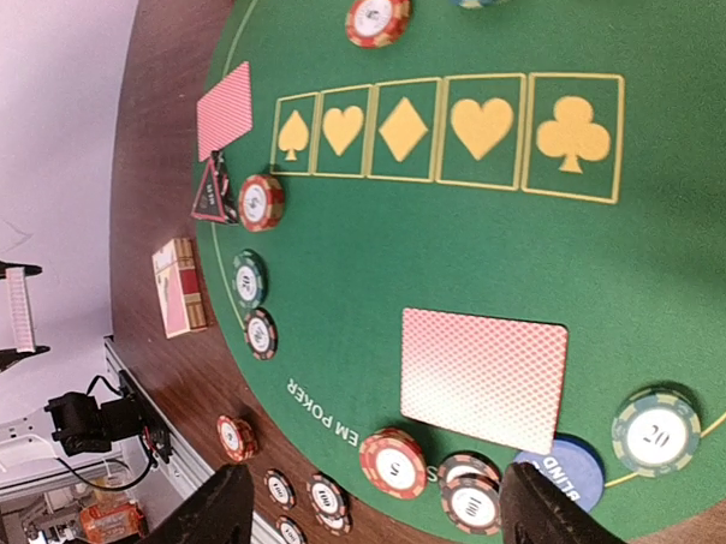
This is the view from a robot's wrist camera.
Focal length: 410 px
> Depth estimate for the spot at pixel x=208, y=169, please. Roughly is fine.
0.32 m, roughly.
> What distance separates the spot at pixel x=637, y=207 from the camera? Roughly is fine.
The spot at pixel x=637, y=207 sits about 0.14 m away.
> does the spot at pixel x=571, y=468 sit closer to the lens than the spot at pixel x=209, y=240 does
yes
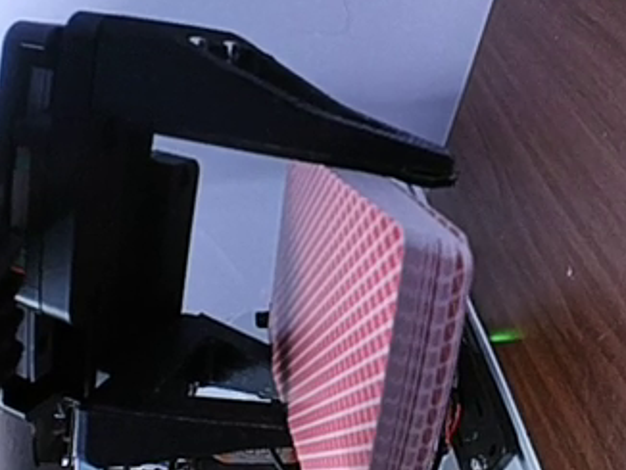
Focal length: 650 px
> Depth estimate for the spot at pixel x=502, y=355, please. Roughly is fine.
0.43 m, roughly.
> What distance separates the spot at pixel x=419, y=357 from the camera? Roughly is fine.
The spot at pixel x=419, y=357 sits about 0.10 m away.
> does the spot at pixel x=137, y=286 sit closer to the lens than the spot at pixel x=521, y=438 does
yes
